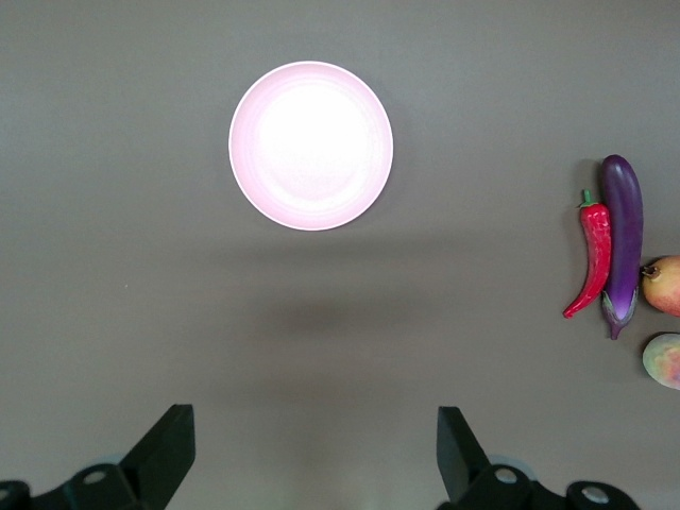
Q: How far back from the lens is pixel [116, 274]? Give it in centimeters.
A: 55.0
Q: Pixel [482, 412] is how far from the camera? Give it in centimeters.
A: 59.9
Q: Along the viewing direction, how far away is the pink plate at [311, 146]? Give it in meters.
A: 0.506
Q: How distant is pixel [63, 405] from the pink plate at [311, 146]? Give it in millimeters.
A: 519
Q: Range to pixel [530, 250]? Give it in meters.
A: 0.547
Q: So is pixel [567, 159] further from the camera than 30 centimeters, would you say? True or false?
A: true
